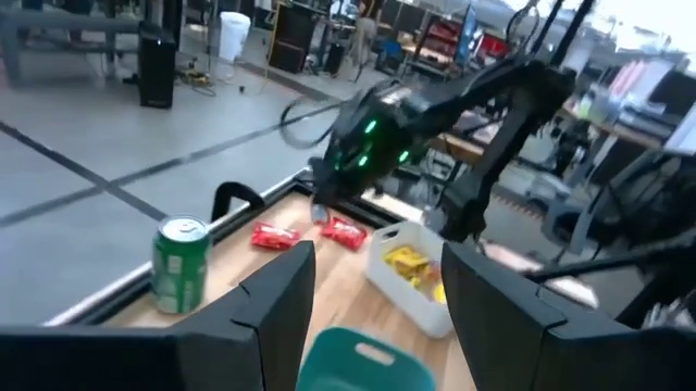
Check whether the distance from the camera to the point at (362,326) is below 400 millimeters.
No.
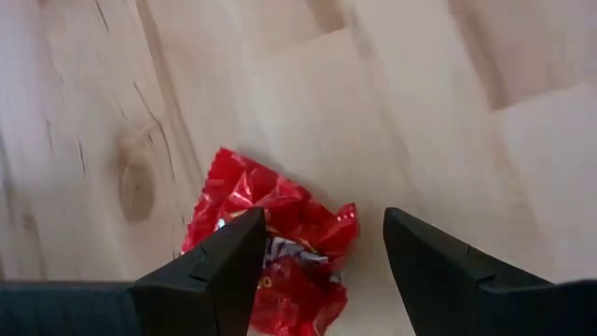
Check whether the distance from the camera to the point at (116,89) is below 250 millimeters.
Yes.
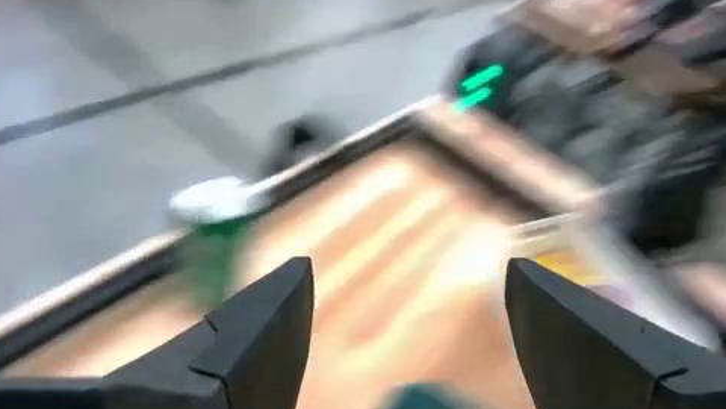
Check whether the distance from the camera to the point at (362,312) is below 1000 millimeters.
Yes.
